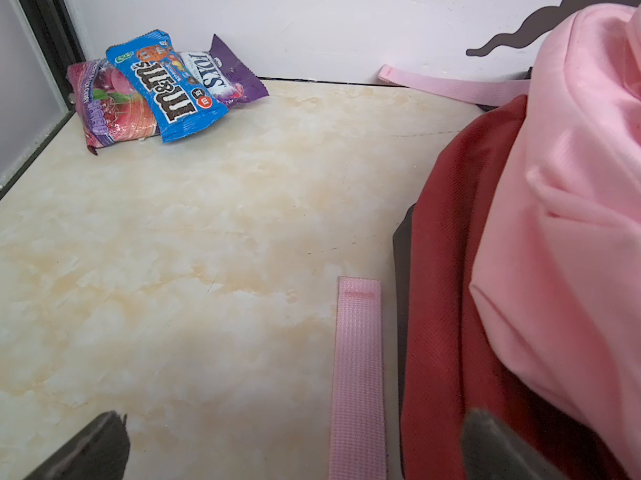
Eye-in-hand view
Query: What distance along the pointing axis separates the jaws from the pink backpack seen at (628, 154)? Reply in plain English.
Result: Ignoring sideways offset, the pink backpack seen at (628, 154) is ahead of the fingertips along the tool axis by 4.6 centimetres.
Query: The distance from the gripper fingertips to the pink strap seen at (357, 463) is what? Reply in plain English.
Result: The gap from the gripper tips to the pink strap seen at (357, 463) is around 8.3 centimetres.
Query: Shift needed to aim at the pink backpack seen at (628, 154), excluding any forward motion? Reply in plain English.
Result: The in-plane displacement between the gripper axis and the pink backpack seen at (628, 154) amounts to 10.6 centimetres right and 6.0 centimetres up.
